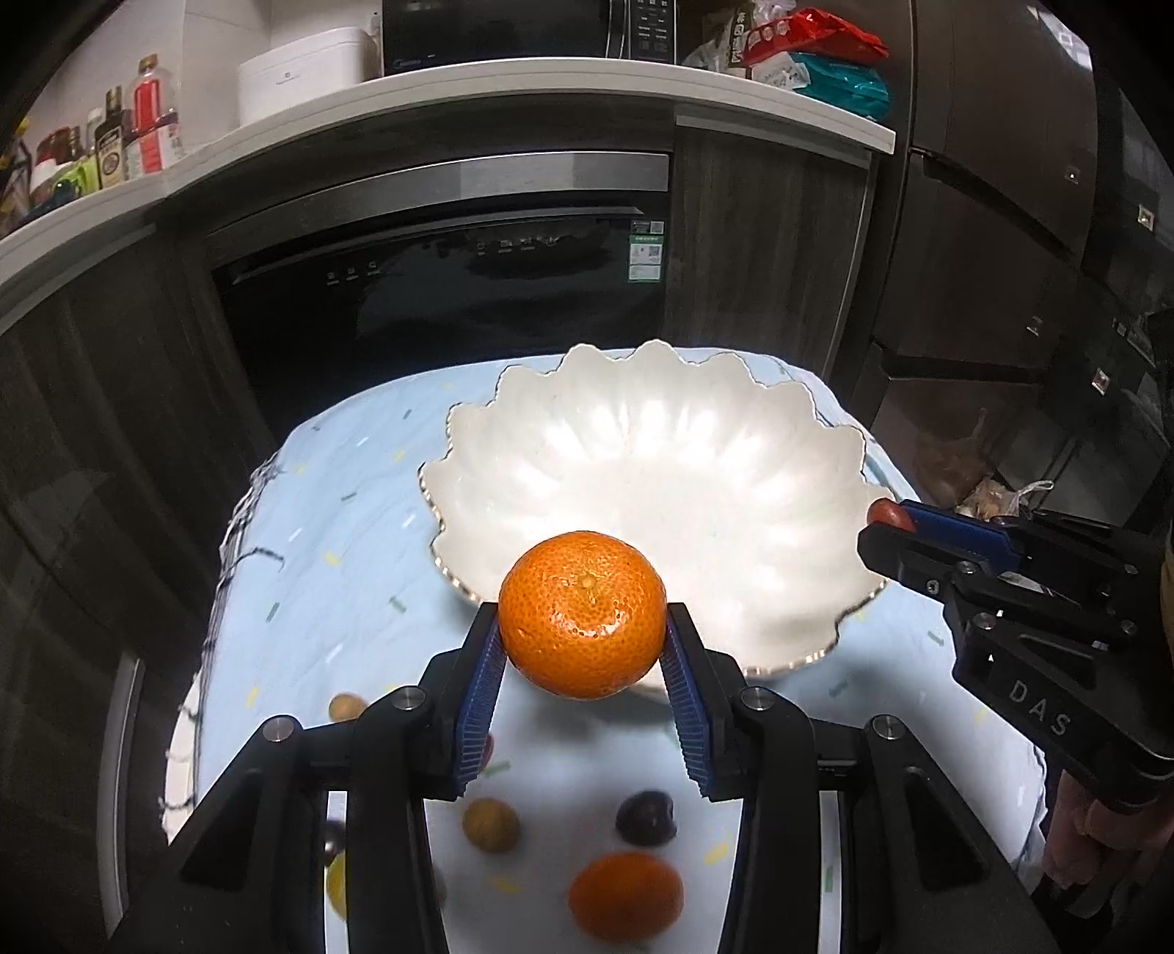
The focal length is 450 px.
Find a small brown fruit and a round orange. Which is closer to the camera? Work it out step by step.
Small brown fruit: pixel (491, 825), depth ≈ 15.6 cm
Round orange: pixel (582, 613), depth ≈ 9.9 cm
Comparison: 9.9 < 15.6
Answer: round orange
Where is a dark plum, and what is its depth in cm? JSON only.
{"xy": [646, 817], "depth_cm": 15.9}
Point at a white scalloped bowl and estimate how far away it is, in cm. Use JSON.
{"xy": [734, 470], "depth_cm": 33.0}
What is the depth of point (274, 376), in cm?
50.0
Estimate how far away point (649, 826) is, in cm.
15.6
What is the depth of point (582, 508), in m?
0.310
